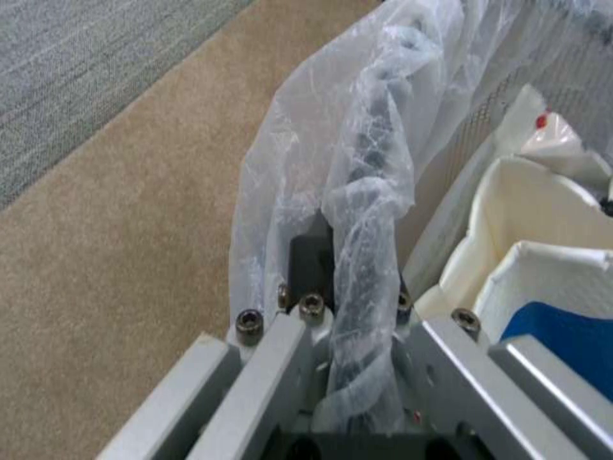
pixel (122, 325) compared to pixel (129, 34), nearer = Pixel (122, 325)
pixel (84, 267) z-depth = 15.0 inches
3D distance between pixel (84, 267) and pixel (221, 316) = 6.9 inches
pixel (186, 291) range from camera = 15.7 inches
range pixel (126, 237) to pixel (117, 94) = 8.7 inches
